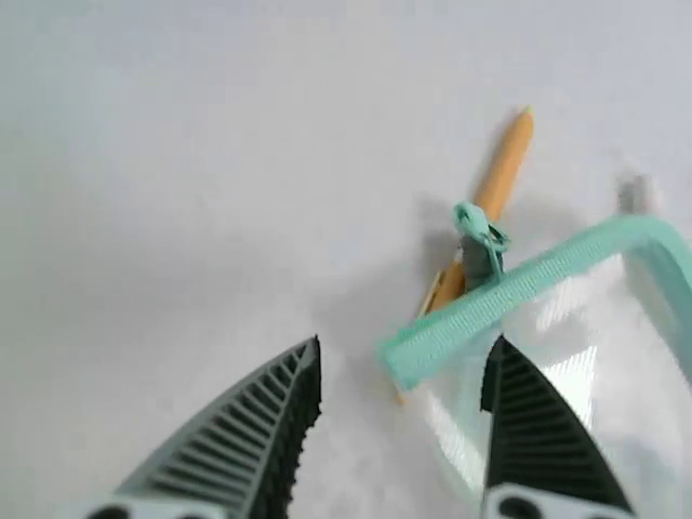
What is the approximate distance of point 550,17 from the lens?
0.234 meters

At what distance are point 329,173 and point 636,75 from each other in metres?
0.152

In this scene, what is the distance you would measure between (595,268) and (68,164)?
247mm

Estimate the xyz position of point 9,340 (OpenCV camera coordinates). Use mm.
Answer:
(-151, 35, 220)

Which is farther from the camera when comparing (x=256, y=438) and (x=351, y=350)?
(x=351, y=350)

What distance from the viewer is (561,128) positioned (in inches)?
9.00

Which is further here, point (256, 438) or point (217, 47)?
point (217, 47)

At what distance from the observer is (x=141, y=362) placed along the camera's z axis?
0.718ft

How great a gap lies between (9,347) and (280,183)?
142mm

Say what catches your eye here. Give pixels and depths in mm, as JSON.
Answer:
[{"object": "orange pen", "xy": [494, 195], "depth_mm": 221}]

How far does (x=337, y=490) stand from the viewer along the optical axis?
8.32 inches

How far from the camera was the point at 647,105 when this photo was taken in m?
0.230

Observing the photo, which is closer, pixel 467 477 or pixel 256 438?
pixel 256 438

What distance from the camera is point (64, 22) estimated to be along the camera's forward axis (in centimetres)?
23.6

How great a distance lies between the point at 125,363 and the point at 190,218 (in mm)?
71

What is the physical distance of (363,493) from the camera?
21.1 cm

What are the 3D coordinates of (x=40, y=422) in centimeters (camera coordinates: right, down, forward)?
(-13.5, 7.1, 21.5)

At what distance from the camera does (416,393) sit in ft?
0.708
